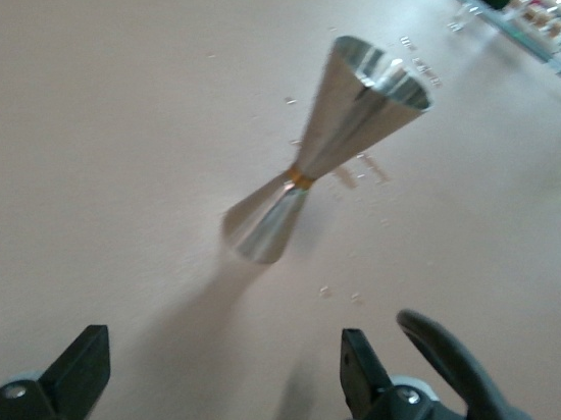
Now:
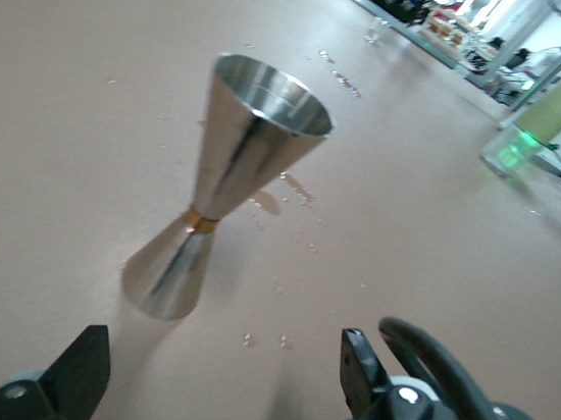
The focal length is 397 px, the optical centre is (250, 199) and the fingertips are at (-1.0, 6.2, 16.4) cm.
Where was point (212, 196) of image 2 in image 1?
[316, 155]
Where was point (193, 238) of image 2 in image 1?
[291, 193]
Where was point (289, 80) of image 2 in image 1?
[393, 62]
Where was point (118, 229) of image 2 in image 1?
[219, 184]
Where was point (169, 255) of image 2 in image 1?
[267, 206]
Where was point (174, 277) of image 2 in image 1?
[270, 225]
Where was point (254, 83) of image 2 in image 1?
[363, 62]
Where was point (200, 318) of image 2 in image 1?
[284, 267]
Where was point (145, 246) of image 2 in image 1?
[245, 198]
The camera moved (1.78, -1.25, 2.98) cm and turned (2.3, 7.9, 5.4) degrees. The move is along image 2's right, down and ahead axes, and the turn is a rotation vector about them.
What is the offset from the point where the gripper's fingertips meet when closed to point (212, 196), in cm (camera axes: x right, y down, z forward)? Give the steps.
Same point in image 1: (316, 155)
Lens distortion: small
Corrected for the turn = (316, 155) rotated by (-2.3, -7.9, -5.4) degrees = (257, 168)
Shift in x = 257 - 212 = 45 px
Pixels from centre = 257 - 250 = 7 px
Depth = (focal length * move right - pixels from centre * move ahead) / shift = (397 * 1.78 - 7 * 2.98) / 45 = (706.66 - 20.86) / 45 = 685.8 / 45 = 15.2 cm
Right of the camera = (x - centre x) * depth / focal length = (212 - 250) * 15.2 / 397 = -1.5 cm
Down from the camera = (y - centre y) * depth / focal length = (196 - 199) * 15.2 / 397 = -0.1 cm
From the fingertips = (right, down, depth) - fingertips = (-1.5, -0.1, 15.2) - (-1.0, 6.2, 16.4) = (-0.5, -6.3, -1.2) cm
Between the fingers? no
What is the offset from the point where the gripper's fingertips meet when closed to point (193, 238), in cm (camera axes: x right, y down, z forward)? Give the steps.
Same point in image 1: (291, 193)
Lens distortion: small
Corrected for the turn = (291, 193) rotated by (-2.3, -7.9, -5.4) degrees = (236, 208)
Shift in x = 236 - 193 = 43 px
Pixels from centre = 236 - 250 = -14 px
Depth = (focal length * move right - pixels from centre * move ahead) / shift = (397 * 1.78 - (-14) * 2.98) / 43 = (706.66 - (-41.72)) / 43 = 748.38 / 43 = 17.4 cm
Right of the camera = (x - centre x) * depth / focal length = (193 - 250) * 17.4 / 397 = -2.5 cm
Down from the camera = (y - centre y) * depth / focal length = (238 - 199) * 17.4 / 397 = 1.7 cm
From the fingertips = (right, down, depth) - fingertips = (-2.5, 1.7, 17.4) - (-1.0, 6.2, 16.4) = (-1.5, -4.5, 1.0) cm
Between the fingers? no
